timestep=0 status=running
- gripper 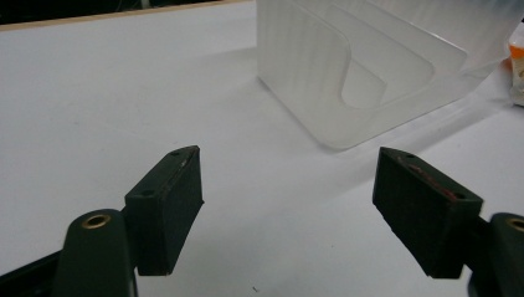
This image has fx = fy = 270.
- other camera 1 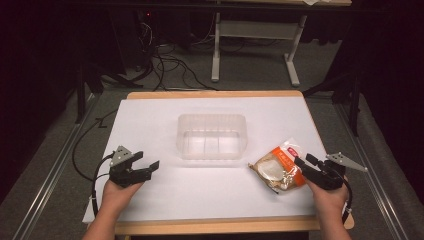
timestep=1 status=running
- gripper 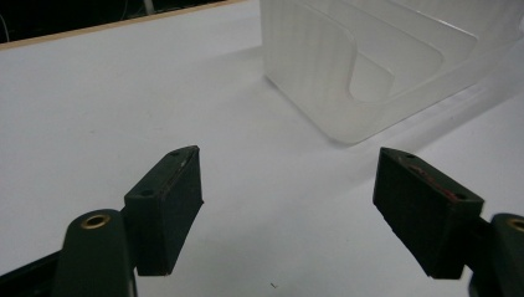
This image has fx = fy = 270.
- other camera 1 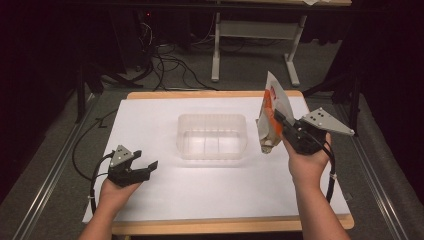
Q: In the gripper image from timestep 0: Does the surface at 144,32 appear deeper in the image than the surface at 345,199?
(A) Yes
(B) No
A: A
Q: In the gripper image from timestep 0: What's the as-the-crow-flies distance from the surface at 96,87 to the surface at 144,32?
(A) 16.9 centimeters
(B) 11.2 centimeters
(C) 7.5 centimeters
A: B
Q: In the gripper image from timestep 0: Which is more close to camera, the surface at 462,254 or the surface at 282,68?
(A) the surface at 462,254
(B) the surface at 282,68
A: A
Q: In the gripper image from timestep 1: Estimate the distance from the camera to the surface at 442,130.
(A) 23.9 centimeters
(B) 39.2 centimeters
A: A
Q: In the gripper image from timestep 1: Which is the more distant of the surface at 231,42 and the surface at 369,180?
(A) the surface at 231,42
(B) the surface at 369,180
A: A
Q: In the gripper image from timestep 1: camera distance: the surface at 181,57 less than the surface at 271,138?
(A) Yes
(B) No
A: B
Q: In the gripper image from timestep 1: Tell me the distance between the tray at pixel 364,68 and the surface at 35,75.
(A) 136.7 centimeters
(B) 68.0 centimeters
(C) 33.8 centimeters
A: C
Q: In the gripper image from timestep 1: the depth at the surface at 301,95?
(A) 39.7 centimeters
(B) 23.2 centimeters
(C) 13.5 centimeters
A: B
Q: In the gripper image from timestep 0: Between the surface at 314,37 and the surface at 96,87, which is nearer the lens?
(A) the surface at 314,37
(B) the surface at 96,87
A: A
